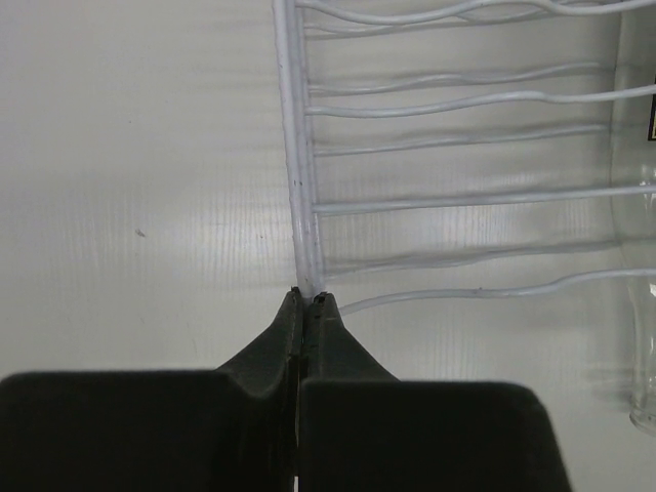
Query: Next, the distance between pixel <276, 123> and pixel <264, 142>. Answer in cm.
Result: 1.5 cm
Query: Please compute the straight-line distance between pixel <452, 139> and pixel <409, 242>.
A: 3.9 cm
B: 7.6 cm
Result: B: 7.6 cm
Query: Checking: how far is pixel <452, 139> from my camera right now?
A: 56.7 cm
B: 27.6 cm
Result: B: 27.6 cm
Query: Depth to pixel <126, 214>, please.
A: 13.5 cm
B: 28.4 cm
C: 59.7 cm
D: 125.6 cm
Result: B: 28.4 cm
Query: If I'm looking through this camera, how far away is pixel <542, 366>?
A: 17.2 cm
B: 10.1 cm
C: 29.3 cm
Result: C: 29.3 cm
